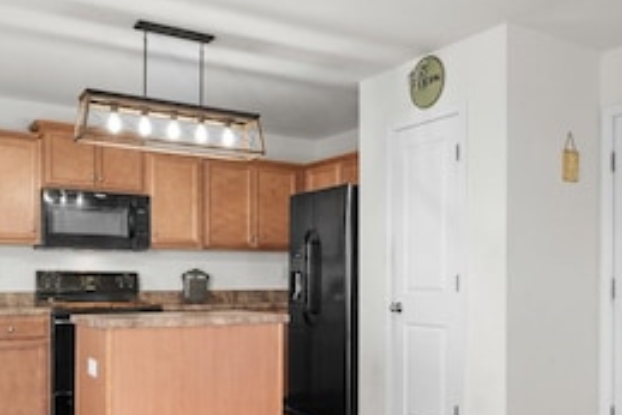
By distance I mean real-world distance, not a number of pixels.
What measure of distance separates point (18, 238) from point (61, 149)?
724mm

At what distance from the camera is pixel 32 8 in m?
3.80

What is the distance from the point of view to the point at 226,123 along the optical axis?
397 centimetres

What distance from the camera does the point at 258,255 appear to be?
262 inches

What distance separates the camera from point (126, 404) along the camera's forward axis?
330cm

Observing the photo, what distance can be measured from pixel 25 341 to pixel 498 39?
3.63 meters

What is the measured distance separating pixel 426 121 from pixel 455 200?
1.86 feet

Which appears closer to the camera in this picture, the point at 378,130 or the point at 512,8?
the point at 512,8

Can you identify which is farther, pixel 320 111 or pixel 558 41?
pixel 320 111

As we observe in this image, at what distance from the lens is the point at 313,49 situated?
4279 millimetres

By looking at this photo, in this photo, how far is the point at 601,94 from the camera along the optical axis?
4.12 meters

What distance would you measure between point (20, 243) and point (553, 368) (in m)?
3.83

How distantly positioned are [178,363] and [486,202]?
1.85m

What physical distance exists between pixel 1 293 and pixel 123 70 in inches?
79.1

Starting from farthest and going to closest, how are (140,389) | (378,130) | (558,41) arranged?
(378,130) → (558,41) → (140,389)

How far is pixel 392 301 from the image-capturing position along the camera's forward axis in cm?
446

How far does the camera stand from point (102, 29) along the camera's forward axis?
406 centimetres

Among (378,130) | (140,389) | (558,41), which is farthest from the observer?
(378,130)

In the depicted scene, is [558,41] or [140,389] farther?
[558,41]

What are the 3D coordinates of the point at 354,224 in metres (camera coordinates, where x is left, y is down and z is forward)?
(-0.32, 0.13, 4.90)

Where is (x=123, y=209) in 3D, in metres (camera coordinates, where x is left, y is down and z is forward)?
(1.44, 0.05, 5.62)

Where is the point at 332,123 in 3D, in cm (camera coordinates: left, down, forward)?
(-22, -73, 633)

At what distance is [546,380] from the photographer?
3.71 meters
